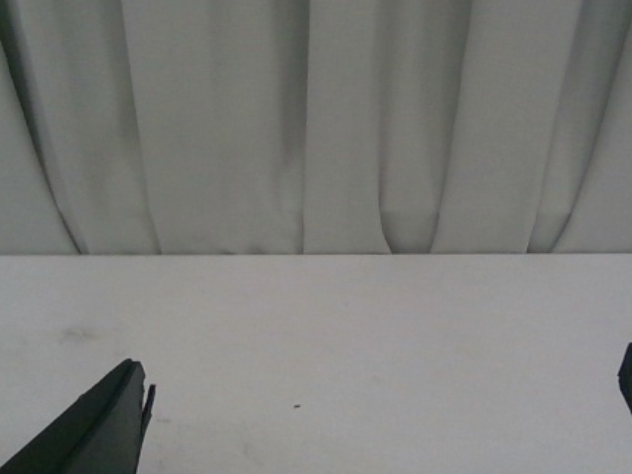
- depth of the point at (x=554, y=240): 60.8 cm
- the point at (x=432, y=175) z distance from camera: 54.9 cm
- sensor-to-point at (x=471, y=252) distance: 61.2 cm
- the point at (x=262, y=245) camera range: 59.8 cm
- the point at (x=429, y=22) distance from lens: 46.6 cm
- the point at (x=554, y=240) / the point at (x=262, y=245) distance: 30.0 cm
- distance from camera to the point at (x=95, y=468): 8.0 cm
